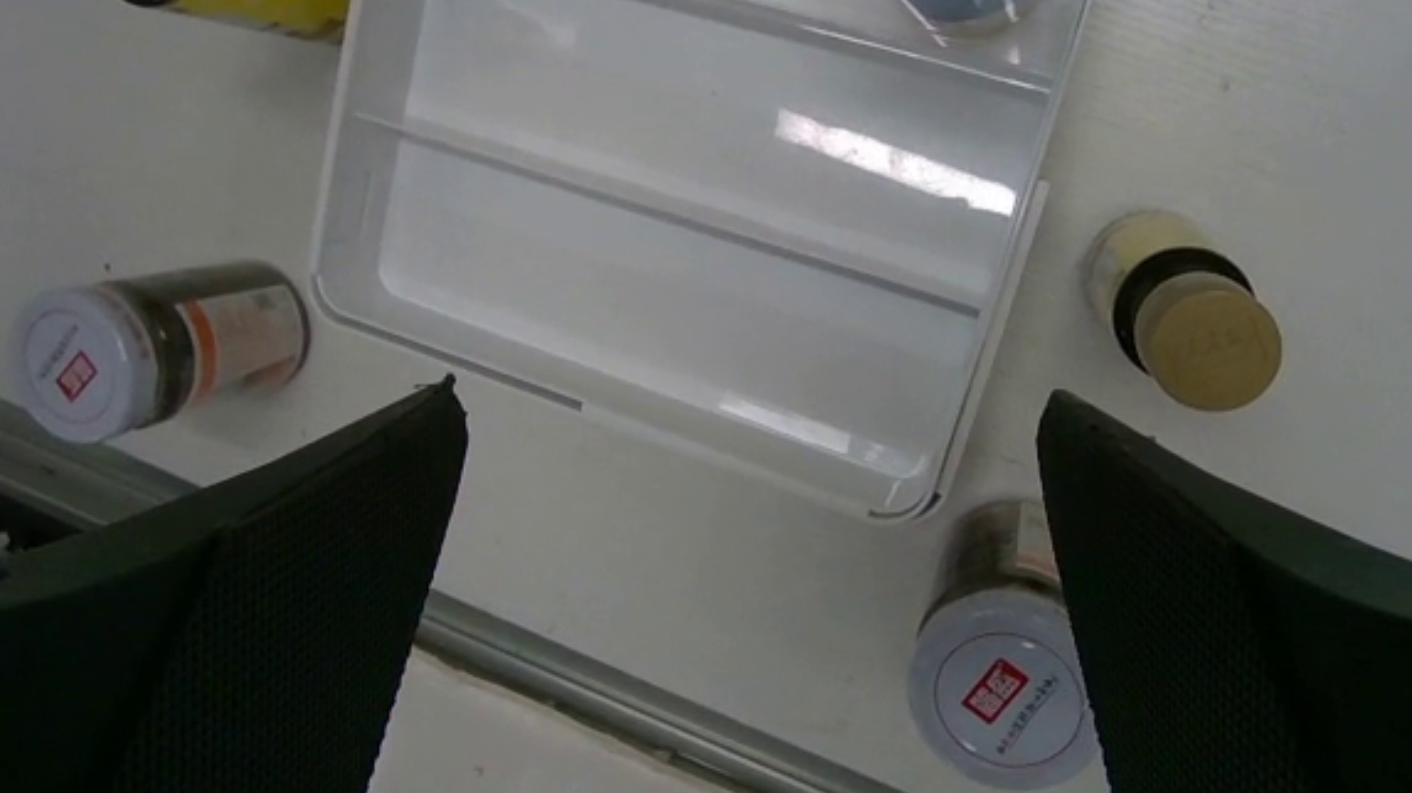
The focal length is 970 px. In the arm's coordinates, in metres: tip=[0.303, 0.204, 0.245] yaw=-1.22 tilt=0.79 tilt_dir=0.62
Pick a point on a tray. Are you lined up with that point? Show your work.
Tray: at (691, 200)
Going straight down, the gripper lands at: (928, 269)
Gap right in the picture ≈ -0.095 m
Gap up in the picture ≈ 0.024 m
Picture right, in the arm's axes = (cos(yaw), sin(yaw)) = (cos(-1.22), sin(-1.22)) = (0.344, -0.939)
Picture up, in the arm's axes = (-sin(yaw), cos(yaw)) = (0.939, 0.344)
Move = gap right * picture right + gap up * picture up = -0.095 * (0.344, -0.939) + 0.024 * (0.939, 0.344) = (-0.010, 0.097) m
New position = tip + move = (0.303, 0.204) + (-0.010, 0.097) = (0.293, 0.301) m
Length of the move = sqrt((-0.010)^2 + 0.097^2) = 0.098 m
Lined up (within 0.02 m)? 0.098 >= 0.02, so no
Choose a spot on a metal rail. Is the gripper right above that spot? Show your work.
Metal rail: at (740, 754)
Going straight down, the gripper lands at: (928, 269)
Gap right in the picture ≈ -0.080 m
Gap up in the picture ≈ -0.222 m
Picture right, in the arm's axes = (cos(yaw), sin(yaw)) = (cos(-1.22), sin(-1.22)) = (0.344, -0.939)
Picture up, in the arm's axes = (-sin(yaw), cos(yaw)) = (0.939, 0.344)
Move = gap right * picture right + gap up * picture up = -0.080 * (0.344, -0.939) + (-0.222) * (0.939, 0.344) = (-0.236, -0.001) m
New position = tip + move = (0.303, 0.204) + (-0.236, -0.001) = (0.067, 0.203) m
Length of the move = sqrt((-0.236)^2 + (-0.001)^2) = 0.236 m
Lined up (within 0.02 m)? 0.236 >= 0.02, so no
